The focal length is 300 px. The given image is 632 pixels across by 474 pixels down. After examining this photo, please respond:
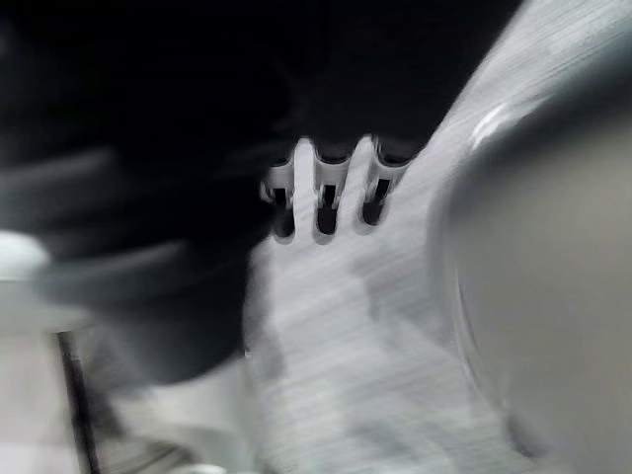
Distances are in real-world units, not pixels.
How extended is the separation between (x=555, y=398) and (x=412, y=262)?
434 millimetres

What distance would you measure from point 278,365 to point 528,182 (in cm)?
63.5

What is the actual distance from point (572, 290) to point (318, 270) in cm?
52.6

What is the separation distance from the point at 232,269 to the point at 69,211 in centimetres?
3.3

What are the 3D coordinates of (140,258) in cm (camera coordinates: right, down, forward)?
(-3.4, 0.2, 6.0)

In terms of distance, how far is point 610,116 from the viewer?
5.22 inches

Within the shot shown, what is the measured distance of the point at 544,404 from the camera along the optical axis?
0.479 feet

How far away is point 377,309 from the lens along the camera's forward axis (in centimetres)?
58.9

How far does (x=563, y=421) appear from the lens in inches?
5.56

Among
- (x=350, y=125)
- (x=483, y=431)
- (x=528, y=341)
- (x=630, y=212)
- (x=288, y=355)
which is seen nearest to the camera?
(x=350, y=125)

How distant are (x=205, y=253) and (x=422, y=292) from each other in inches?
21.56

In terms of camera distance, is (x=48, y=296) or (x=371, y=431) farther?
(x=371, y=431)

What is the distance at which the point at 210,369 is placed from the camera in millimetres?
85

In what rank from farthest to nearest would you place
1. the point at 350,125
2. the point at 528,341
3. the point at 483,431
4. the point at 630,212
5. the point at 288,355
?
the point at 288,355 > the point at 483,431 > the point at 528,341 > the point at 630,212 > the point at 350,125

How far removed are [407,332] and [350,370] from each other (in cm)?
14.5

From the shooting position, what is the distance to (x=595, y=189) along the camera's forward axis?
5.06 inches

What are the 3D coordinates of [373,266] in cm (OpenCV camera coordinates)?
(13.3, 3.5, 59.8)

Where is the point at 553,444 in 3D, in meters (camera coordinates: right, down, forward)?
(0.127, 0.101, 0.151)

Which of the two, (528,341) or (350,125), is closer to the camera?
(350,125)

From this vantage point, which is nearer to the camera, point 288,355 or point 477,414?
point 477,414

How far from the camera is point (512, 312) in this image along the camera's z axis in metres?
0.181

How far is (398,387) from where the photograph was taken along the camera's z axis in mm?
562

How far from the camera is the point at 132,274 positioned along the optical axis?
6.2 centimetres
